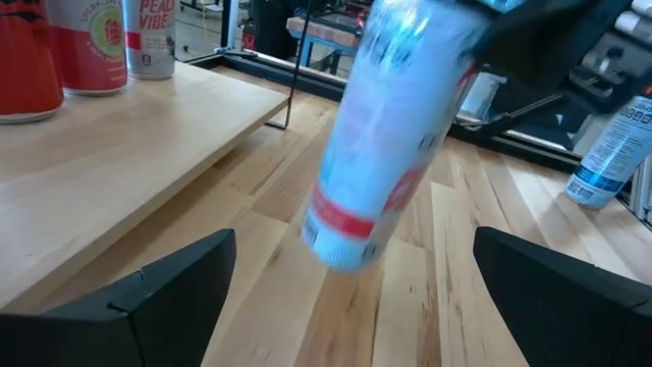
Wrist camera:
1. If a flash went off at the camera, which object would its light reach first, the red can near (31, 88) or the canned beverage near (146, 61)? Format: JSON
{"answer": "the red can"}
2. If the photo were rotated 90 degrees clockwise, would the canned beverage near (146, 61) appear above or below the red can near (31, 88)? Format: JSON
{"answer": "below"}
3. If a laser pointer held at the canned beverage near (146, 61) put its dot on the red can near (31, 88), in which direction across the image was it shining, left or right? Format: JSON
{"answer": "left"}
